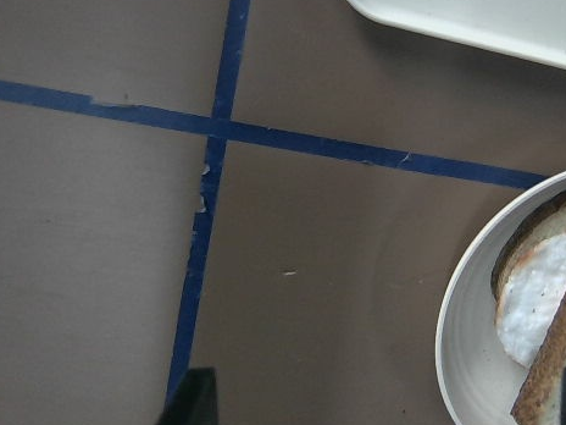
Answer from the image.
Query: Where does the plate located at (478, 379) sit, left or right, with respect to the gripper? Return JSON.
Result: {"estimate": "right"}
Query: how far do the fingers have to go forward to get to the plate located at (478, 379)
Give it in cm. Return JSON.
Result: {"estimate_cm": 16.9}
